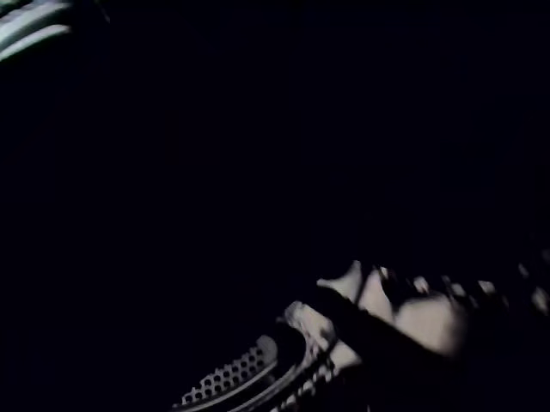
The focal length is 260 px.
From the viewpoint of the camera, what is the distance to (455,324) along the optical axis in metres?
0.270

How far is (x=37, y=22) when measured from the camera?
8.99 inches

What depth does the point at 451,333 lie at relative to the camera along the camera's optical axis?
10.48 inches

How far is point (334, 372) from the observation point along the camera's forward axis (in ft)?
0.930

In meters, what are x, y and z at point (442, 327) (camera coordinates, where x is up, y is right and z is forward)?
(-0.120, 0.167, 0.269)

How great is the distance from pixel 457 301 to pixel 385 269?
79 mm

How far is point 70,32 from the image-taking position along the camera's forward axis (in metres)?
0.178

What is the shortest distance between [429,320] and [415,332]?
1.9 centimetres

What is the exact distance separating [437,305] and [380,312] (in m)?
0.060

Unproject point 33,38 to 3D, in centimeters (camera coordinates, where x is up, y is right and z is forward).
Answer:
(15.9, -22.7, 23.1)

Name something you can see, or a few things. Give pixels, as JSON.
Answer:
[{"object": "perforated drum", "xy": [225, 378]}]

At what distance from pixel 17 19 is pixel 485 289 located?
1.752 ft

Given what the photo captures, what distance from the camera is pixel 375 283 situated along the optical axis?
0.981ft

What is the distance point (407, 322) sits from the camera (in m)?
0.279

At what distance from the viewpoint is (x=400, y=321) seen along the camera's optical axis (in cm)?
28.2
